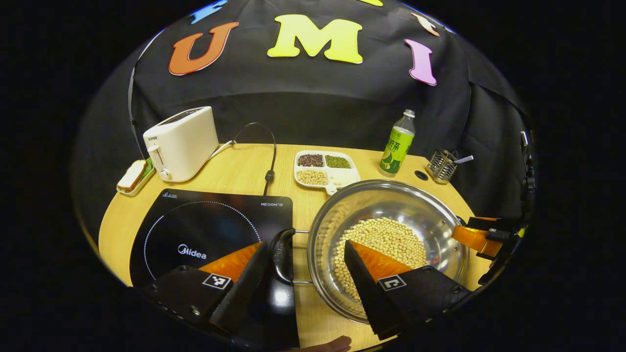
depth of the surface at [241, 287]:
7 cm
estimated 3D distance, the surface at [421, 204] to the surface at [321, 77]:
50 cm
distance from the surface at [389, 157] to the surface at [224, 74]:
59 cm
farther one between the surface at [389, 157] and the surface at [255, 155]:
The surface at [255, 155]
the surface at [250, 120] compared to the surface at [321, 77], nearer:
The surface at [321, 77]
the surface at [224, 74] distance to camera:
35 cm
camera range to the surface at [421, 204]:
22 cm
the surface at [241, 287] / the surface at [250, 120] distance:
54 cm
